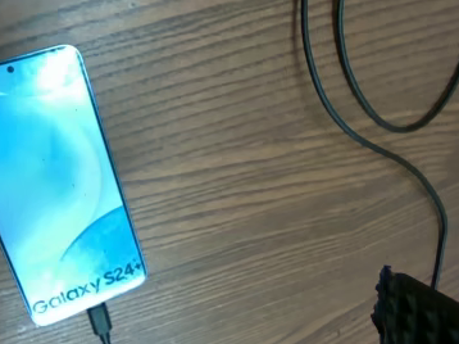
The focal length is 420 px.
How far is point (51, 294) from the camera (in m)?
0.252
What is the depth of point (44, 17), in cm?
22.8
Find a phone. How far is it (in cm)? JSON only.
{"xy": [19, 103], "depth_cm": 22.4}
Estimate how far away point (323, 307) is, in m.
0.349
